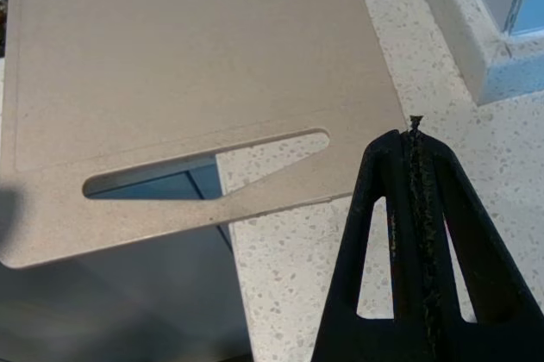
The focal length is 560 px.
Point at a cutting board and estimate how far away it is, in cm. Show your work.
Pixel: (193, 44)
Edge pixels: (5, 62), (384, 62)
Span in the image = 384 - 5 = 379 px
Physical span ≈ 26.4 cm
Distance = focal length × physical span / span in the image = 560 × 26.4 / 379 = 39.0 cm
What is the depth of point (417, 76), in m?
0.378
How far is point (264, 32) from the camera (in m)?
0.393
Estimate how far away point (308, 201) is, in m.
0.334
